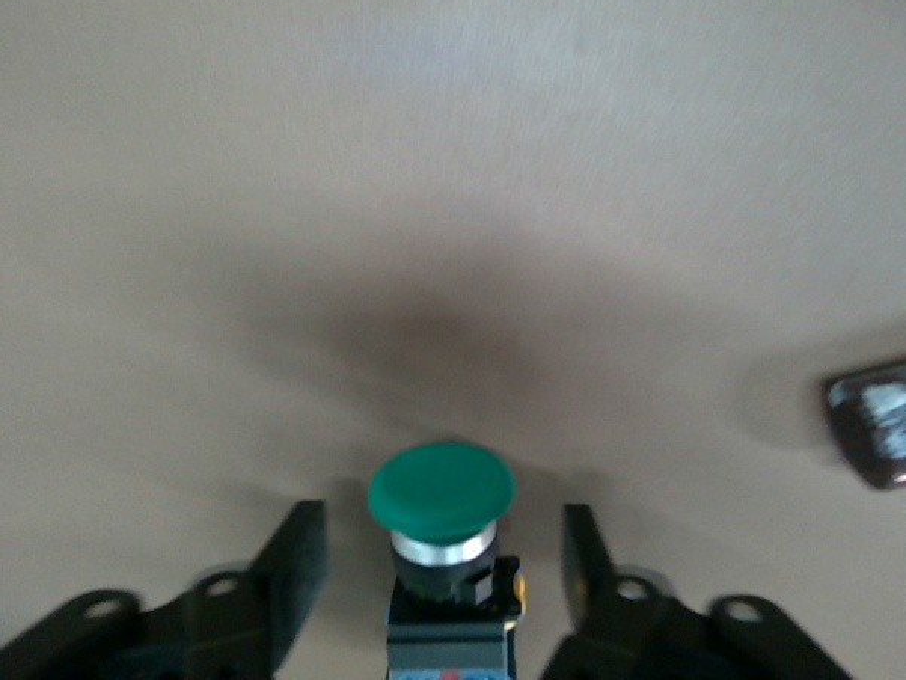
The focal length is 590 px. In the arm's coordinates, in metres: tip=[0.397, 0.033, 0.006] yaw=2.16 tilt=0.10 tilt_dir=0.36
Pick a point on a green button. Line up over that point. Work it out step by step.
Green button: at (443, 490)
Where the gripper would land: (447, 532)
Error right in the image ≈ 0.001 m
Error up in the image ≈ 0.020 m
Image right, in the arm's axes = (cos(yaw), sin(yaw)) = (cos(2.16), sin(2.16)) = (-0.556, 0.831)
Image up, in the arm's axes = (-sin(yaw), cos(yaw)) = (-0.831, -0.556)
Move = error right × image right + error up × image up = 0.001 × (-0.556, 0.831) + 0.020 × (-0.831, -0.556) = (-0.017, -0.010) m
Goal = tip + move = (0.397, 0.033) + (-0.017, -0.010) = (0.380, 0.023) m
Length of the move = √((-0.017)² + (-0.010)²) = 0.01972 m
Already lined up (within 0.02 m)? 0.01972 < 0.02, so yes
